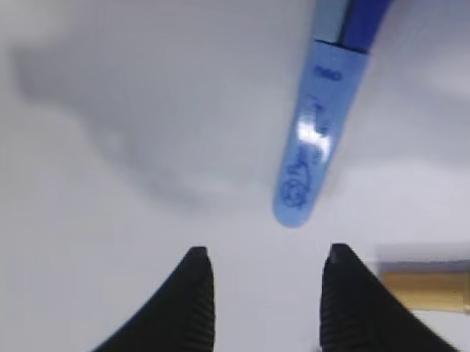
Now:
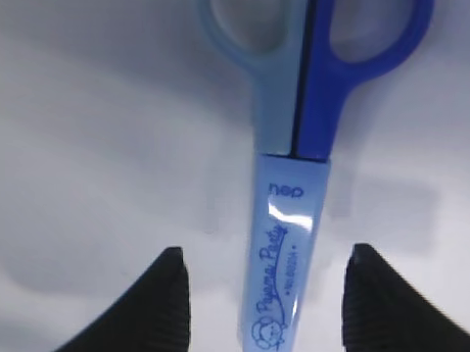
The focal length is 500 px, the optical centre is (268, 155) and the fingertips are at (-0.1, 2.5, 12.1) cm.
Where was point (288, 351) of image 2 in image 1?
[308, 212]
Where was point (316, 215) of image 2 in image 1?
[350, 100]
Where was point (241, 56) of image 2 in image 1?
out of view
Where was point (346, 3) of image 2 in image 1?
out of view
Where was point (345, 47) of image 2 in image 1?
out of view
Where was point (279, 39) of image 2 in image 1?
out of view
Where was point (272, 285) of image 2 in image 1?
[303, 153]
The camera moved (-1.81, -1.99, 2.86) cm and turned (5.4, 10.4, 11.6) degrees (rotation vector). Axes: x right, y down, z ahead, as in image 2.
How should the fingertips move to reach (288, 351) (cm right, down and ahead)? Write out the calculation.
Same point in image 1: (308, 212)
Lens distortion: small
Corrected for the turn = (308, 212) rotated by (-5.4, -10.4, -11.6) degrees = (233, 260)
Disparity in y = 260 - 351 = -91 px
Pixels from centre = 260 - 155 = 105 px
Depth = (focal length · move down - pixels from centre · move ahead) / disparity = (500 · (-1.99) - 105 · 2.86) / (-91) = (-995 - 300.3) / (-91) = -1295.3 / (-91) = 14.2 cm
Right of the camera = (x - centre x) · depth / focal length = (288 - 268) · 14.2 / 500 = 0.6 cm
Down from the camera = (y - centre y) · depth / focal length = (351 - 155) · 14.2 / 500 = 5.6 cm
From the fingertips = (right, down, depth) - fingertips = (0.6, 5.6, 14.2) - (-0.1, 2.5, 12.1) = (0.7, 3.1, 2.1) cm
Between the fingers? no
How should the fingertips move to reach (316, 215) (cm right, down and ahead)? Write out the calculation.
Same point in image 1: (350, 100)
Lens distortion: small
Corrected for the turn = (350, 100) rotated by (-5.4, -10.4, -11.6) degrees = (251, 142)
Disparity in y = 142 - 215 = -73 px
Pixels from centre = 142 - 155 = -13 px
Depth = (focal length · move down - pixels from centre · move ahead) / disparity = (500 · (-1.99) - (-13) · 2.86) / (-73) = (-995 - (-37.18)) / (-73) = -957.82 / (-73) = 13.1 cm
Right of the camera = (x - centre x) · depth / focal length = (316 - 268) · 13.1 / 500 = 1.3 cm
Down from the camera = (y - centre y) · depth / focal length = (215 - 155) · 13.1 / 500 = 1.6 cm
From the fingertips = (right, down, depth) - fingertips = (1.3, 1.6, 13.1) - (-0.1, 2.5, 12.1) = (1.4, -0.9, 1.0) cm
Between the fingers? maybe
